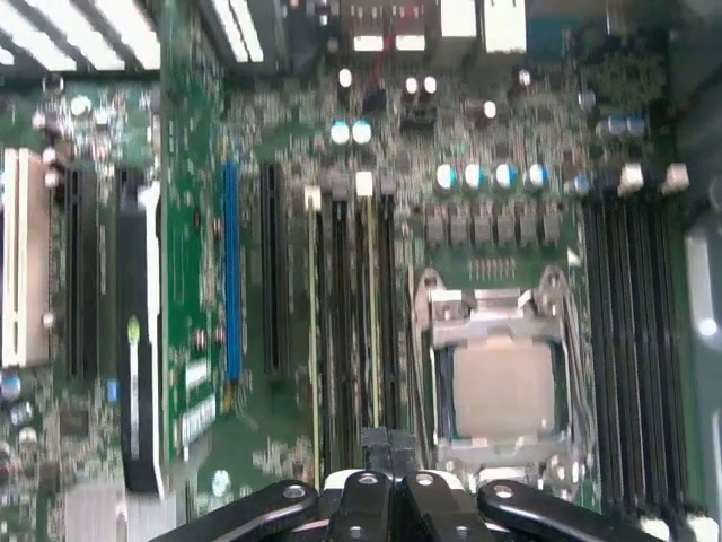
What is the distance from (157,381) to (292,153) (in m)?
0.12

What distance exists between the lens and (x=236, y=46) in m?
0.18

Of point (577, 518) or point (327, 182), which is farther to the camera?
point (327, 182)

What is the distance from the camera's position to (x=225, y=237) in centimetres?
18.3

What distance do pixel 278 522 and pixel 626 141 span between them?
0.703ft

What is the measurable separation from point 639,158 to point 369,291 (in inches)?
5.52

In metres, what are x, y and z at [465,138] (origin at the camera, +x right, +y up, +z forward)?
(0.048, 0.063, 0.203)

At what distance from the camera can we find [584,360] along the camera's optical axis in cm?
19.8

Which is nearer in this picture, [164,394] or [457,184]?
[164,394]

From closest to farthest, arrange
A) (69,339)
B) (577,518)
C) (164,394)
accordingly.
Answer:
(577,518)
(164,394)
(69,339)

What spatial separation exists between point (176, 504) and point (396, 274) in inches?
5.14

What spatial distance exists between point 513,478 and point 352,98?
180 millimetres

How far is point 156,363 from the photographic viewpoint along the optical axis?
0.12 metres

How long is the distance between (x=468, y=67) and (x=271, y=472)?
0.20 metres

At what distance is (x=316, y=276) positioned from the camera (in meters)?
0.19

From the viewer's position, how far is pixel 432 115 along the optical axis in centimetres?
19.3

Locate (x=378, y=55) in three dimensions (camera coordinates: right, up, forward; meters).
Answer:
(0.008, 0.096, 0.192)

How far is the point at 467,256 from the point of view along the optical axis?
199 millimetres

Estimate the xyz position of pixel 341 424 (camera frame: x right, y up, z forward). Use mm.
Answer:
(-8, -62, 190)

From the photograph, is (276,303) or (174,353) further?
(276,303)

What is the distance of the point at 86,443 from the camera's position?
0.19 m

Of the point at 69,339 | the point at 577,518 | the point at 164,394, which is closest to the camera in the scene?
the point at 577,518

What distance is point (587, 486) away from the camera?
0.19 m
